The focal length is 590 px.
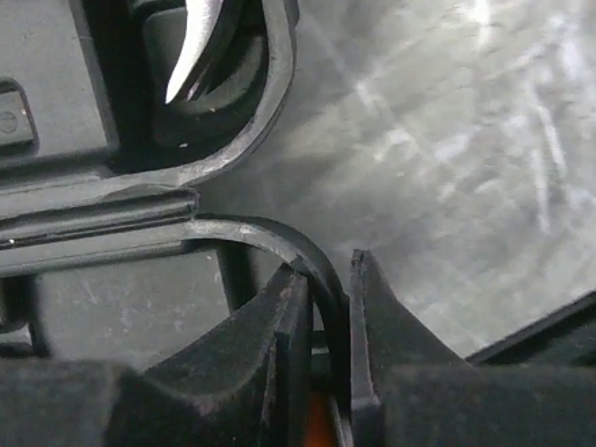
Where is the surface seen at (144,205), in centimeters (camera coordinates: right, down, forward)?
(-3.5, -0.5, 14.1)

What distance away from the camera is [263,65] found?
138 millimetres

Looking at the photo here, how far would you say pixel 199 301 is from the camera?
5.85 inches

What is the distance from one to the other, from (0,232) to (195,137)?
0.05m

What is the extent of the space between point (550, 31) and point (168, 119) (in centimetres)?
9.9

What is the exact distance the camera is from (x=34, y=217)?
0.485 ft

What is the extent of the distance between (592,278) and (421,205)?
0.178 ft

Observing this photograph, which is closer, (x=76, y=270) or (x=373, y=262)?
(x=373, y=262)

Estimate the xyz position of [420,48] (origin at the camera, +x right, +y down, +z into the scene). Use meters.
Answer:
(0.032, -0.046, 0.148)

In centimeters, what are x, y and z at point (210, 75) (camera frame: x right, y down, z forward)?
(-2.0, -3.5, 14.0)

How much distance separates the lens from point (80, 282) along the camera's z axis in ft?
0.51

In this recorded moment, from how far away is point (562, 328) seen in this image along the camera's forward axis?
0.552 ft

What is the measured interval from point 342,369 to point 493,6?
97 mm

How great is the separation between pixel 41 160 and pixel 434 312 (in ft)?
0.37

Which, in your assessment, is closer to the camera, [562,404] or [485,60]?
[562,404]

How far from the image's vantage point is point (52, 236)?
150 mm

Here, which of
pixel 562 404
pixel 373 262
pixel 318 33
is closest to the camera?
pixel 562 404

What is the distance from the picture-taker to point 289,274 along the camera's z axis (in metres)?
0.12

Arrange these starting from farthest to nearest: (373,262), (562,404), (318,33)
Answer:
(318,33), (373,262), (562,404)

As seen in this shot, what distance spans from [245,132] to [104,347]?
69mm

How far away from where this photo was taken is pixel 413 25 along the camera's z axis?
14.6 centimetres

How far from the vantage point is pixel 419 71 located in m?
0.15

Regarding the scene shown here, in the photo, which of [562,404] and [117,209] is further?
[117,209]
